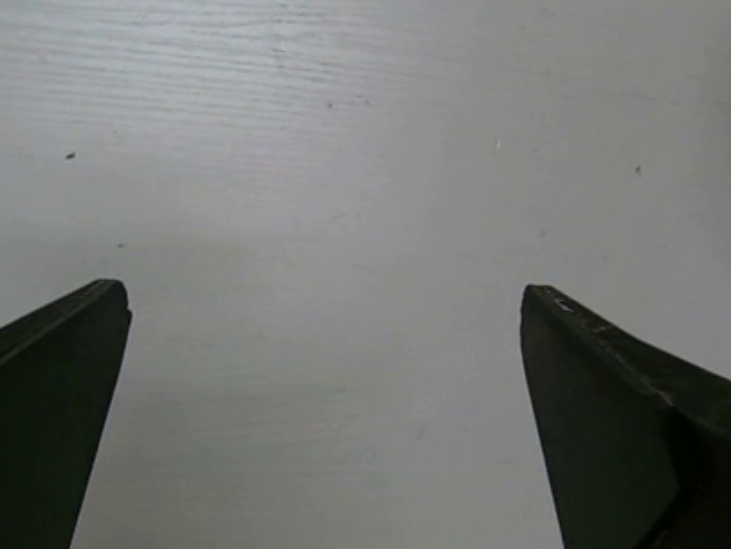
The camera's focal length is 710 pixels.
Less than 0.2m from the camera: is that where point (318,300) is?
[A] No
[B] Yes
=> [A] No
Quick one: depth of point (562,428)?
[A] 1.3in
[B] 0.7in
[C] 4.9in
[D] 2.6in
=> [C] 4.9in
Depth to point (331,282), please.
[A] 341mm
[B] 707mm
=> [A] 341mm
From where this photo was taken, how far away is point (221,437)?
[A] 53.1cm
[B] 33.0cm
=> [B] 33.0cm
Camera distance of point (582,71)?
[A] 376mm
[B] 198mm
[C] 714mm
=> [A] 376mm
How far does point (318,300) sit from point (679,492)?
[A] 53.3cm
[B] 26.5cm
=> [B] 26.5cm
